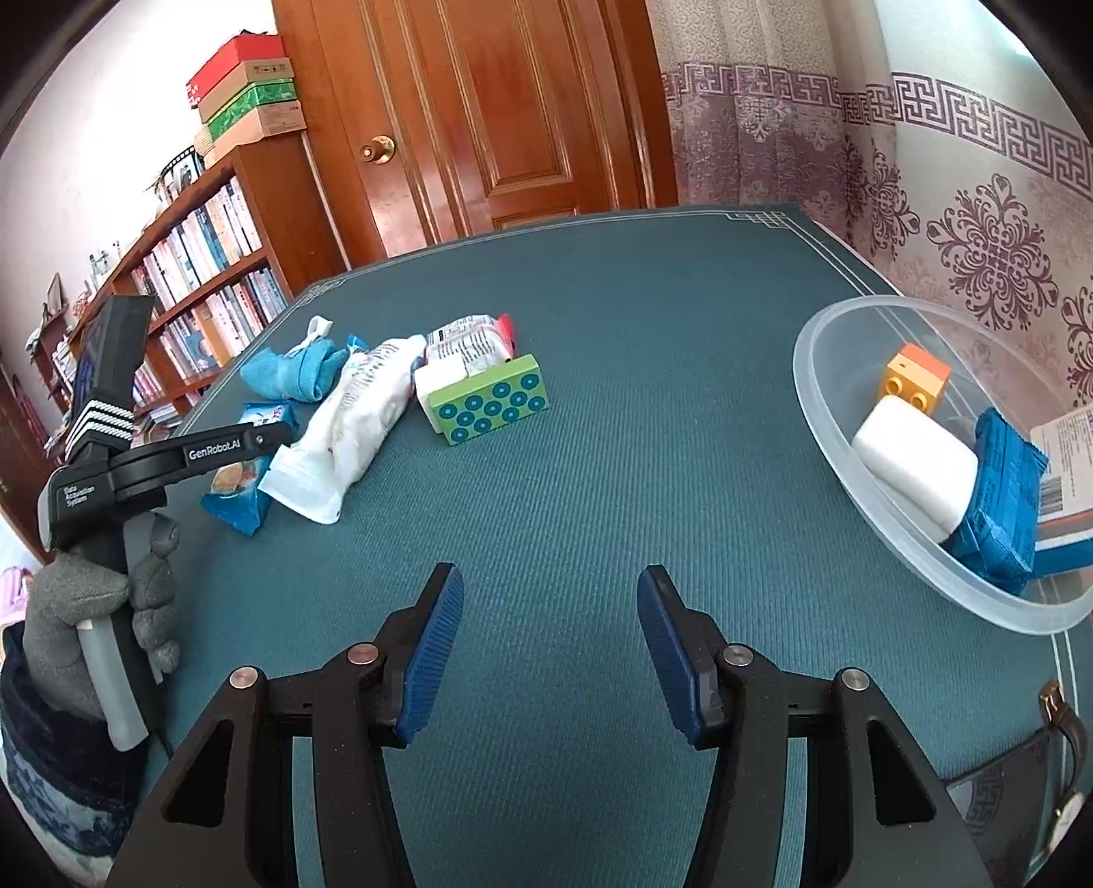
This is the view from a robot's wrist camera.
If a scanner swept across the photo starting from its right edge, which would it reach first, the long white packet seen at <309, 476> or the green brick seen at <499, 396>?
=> the green brick
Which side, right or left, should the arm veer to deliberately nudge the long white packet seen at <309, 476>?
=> left
